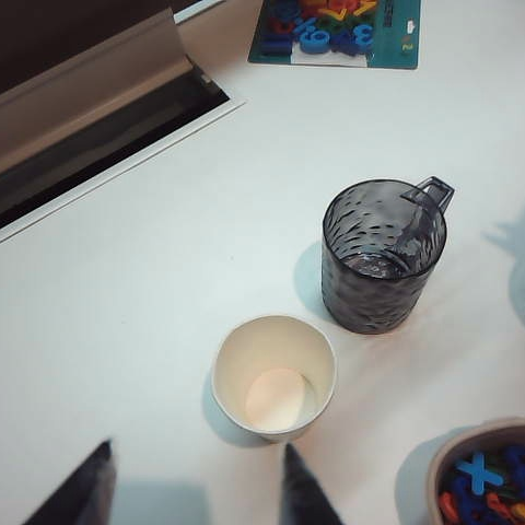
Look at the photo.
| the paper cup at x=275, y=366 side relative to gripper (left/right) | right |
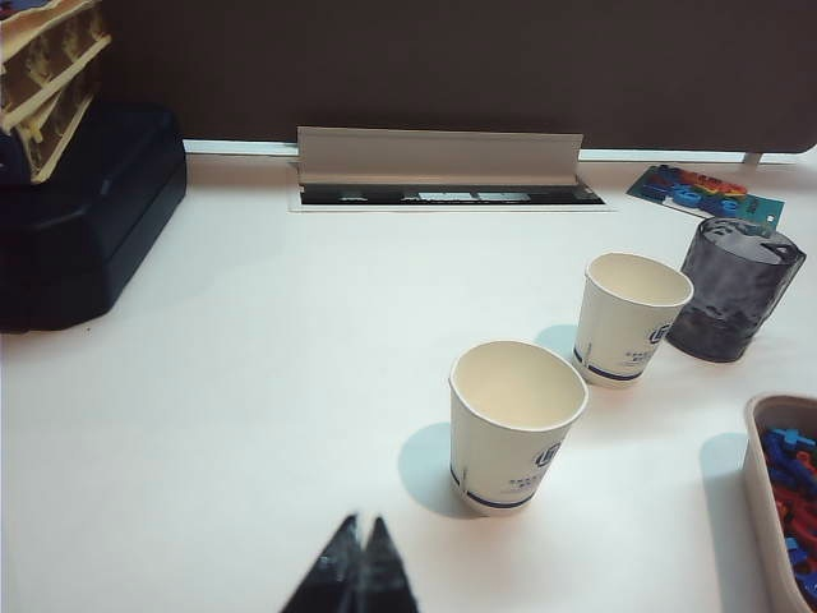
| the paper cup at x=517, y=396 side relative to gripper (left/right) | right |
